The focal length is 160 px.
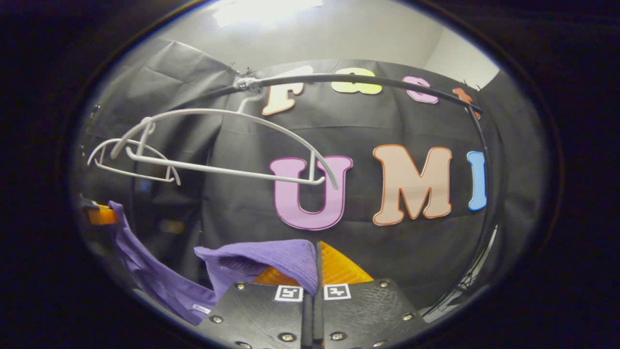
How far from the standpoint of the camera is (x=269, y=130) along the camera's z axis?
0.614 m

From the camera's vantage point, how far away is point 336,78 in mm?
208

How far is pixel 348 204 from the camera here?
0.495 metres

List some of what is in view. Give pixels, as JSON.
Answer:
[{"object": "garment", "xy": [271, 261]}]

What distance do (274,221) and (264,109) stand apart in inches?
22.07

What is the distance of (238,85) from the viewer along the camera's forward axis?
0.201 metres

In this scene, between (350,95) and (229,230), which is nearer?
(229,230)

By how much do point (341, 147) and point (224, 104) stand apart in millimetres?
667

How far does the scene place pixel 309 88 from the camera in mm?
624

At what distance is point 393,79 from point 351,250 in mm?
548

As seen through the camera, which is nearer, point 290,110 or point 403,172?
point 403,172

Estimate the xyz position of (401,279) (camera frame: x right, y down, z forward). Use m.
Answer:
(0.343, 0.433, 0.389)

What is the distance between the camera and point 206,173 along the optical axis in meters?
0.578

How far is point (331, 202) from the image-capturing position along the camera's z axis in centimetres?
50.9

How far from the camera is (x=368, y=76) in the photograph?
20.0cm

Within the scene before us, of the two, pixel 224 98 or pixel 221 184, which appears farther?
pixel 224 98

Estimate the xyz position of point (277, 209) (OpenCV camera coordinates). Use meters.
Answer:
(-0.120, 0.128, 0.542)

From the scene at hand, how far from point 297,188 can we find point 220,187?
12.86 inches
